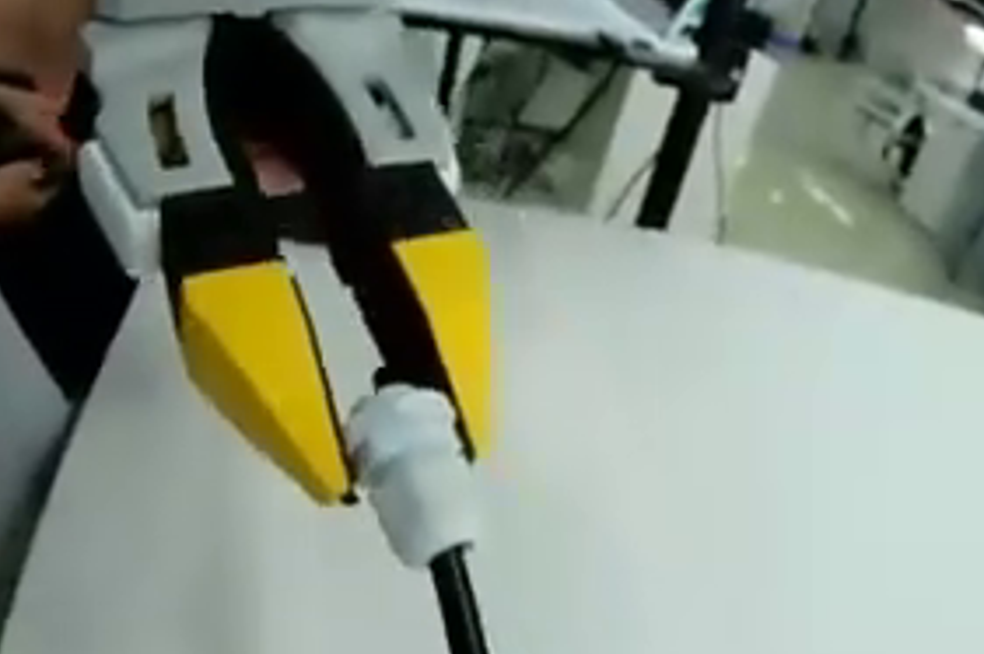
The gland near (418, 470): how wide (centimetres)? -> 2.0
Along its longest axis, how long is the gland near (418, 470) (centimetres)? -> 3.1
